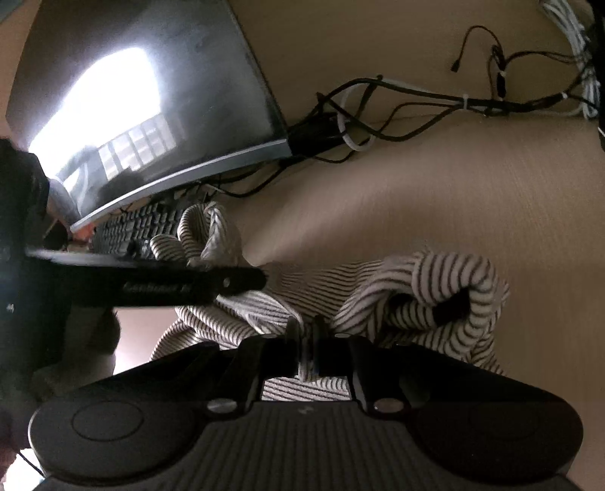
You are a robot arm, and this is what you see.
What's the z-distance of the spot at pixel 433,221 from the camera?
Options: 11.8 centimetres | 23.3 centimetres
23.3 centimetres

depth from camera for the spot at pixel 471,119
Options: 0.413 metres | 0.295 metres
0.295 metres

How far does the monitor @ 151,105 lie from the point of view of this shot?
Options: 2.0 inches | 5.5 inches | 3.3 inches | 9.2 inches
9.2 inches

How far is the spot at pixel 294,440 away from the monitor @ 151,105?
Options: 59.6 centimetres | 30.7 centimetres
30.7 centimetres

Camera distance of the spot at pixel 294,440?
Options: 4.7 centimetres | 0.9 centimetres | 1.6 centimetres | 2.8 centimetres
4.7 centimetres

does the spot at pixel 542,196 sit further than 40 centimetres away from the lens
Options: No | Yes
No

